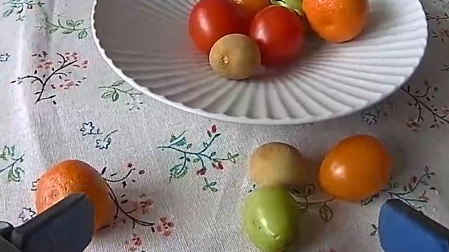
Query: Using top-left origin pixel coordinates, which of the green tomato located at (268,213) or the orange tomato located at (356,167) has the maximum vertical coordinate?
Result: the green tomato
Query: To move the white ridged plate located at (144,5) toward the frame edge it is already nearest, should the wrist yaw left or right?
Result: right
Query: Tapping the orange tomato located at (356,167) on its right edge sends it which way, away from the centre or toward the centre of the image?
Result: toward the centre
